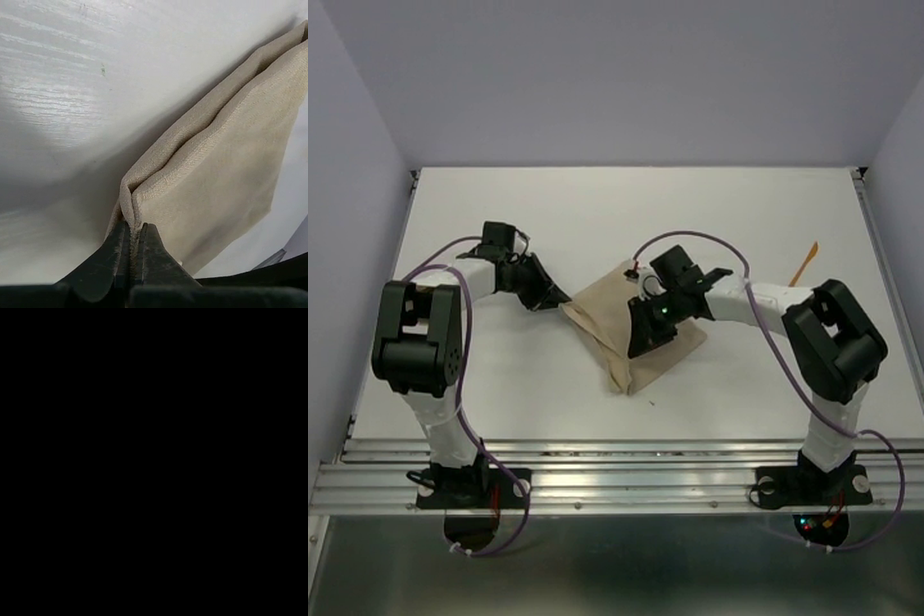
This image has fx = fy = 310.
I need to center on the napkin near x=234, y=158. Shift left or right?
(A) right
(B) left
(A)
The napkin near x=234, y=158: how far in front of the fingers, along the direction the hand points?
(A) 0.049 metres
(B) 0.089 metres
(C) 0.027 metres
(D) 0.163 metres
(B)
